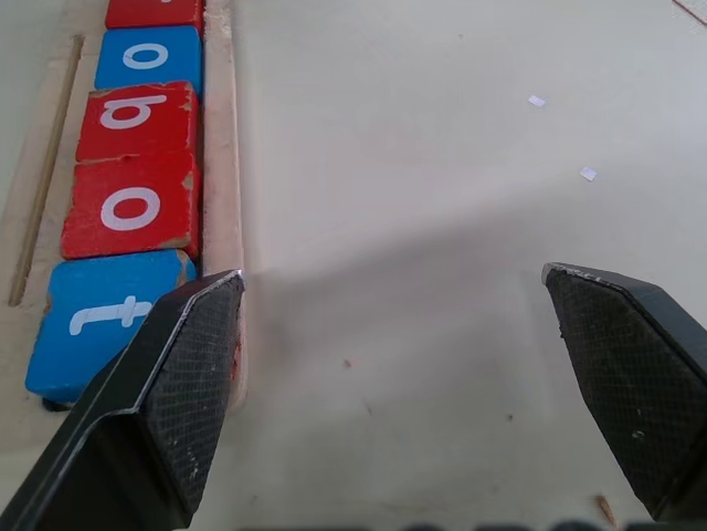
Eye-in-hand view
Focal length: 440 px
Operator: So how far away from us is the spot at (681, 483) in this picture?
Robot: 2.4 inches
Operator: From the camera's point of view, which is nearer: the spot at (297, 491) or the spot at (510, 290)?
Robot: The spot at (297, 491)
Operator: At what distance from the camera does the spot at (71, 343) appear?
Robot: 3.4 inches
Operator: How far does the spot at (484, 243) lie from the point of view of this shot?
Robot: 4.7 inches
